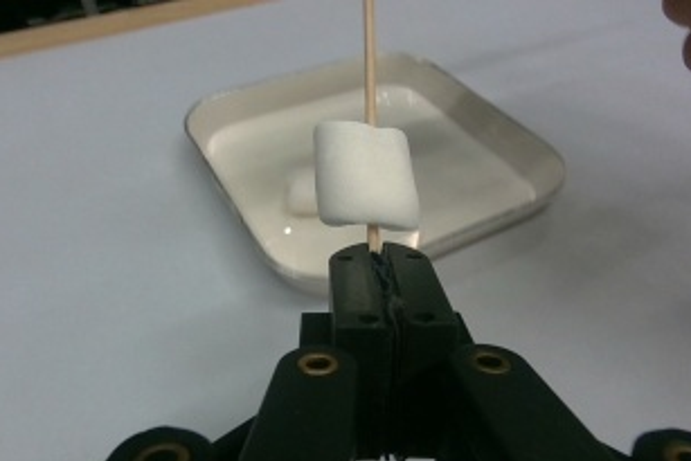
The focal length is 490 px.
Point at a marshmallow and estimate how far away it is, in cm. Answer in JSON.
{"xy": [365, 196], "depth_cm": 11.9}
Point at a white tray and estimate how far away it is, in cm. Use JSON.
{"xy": [489, 172], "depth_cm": 24.8}
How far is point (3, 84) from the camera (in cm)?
30.8
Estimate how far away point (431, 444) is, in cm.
8.0
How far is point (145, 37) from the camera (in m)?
0.352
